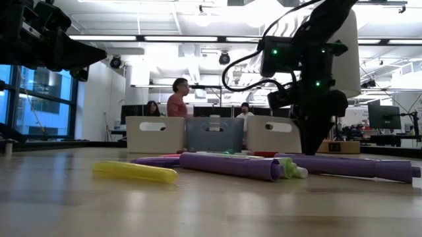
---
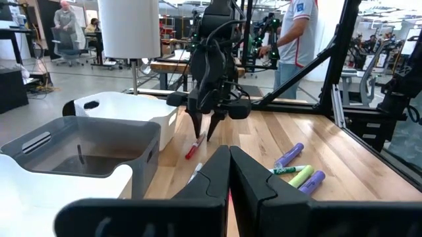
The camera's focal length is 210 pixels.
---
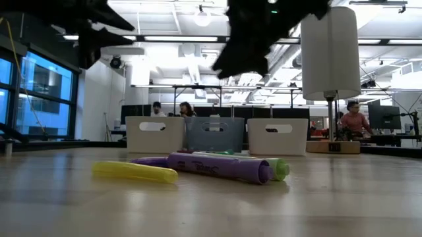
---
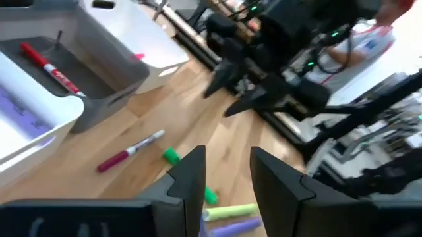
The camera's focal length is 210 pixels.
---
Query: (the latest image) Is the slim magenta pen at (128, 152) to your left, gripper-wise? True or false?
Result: True
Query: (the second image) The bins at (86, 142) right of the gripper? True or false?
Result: False
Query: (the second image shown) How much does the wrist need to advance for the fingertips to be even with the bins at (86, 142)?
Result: Close to 11.4 inches.
